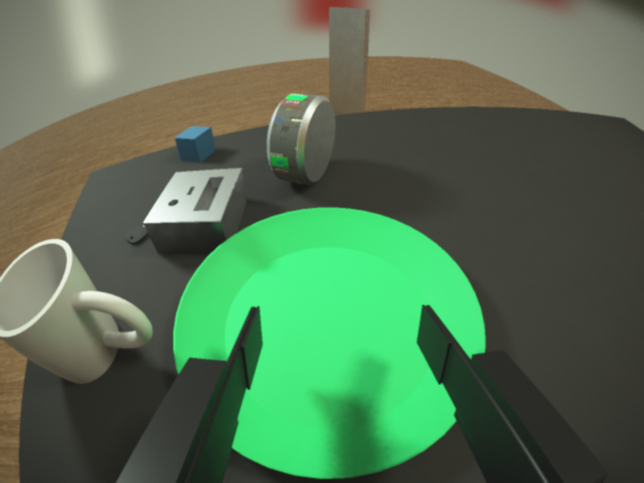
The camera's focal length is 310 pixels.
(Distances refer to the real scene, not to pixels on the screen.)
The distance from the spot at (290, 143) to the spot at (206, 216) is 8.8cm.
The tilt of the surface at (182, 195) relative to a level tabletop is 1°.
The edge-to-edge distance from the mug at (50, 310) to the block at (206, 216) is 6.2cm.
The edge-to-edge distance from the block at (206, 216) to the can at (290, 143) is 2.5cm.
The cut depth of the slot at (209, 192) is 1.1cm.
